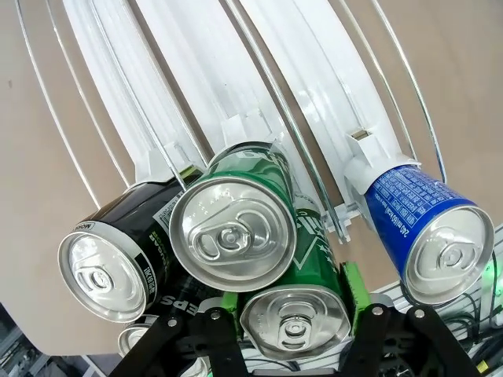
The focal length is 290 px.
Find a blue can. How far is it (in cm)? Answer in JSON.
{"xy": [437, 237], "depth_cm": 10.1}
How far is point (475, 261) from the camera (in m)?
0.10
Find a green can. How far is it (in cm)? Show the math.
Position in the image: (233, 232)
Edge pixels: (170, 222), (294, 213)
Apparent size = sqrt((294 - 170)**2 + (222 - 213)**2) = 124 px
Real size ~ 4.9 cm
Depth = focal length * real size / apparent size = 290 * 4.9 / 124 = 11.5 cm
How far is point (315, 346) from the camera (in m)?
0.12
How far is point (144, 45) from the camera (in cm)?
21.6
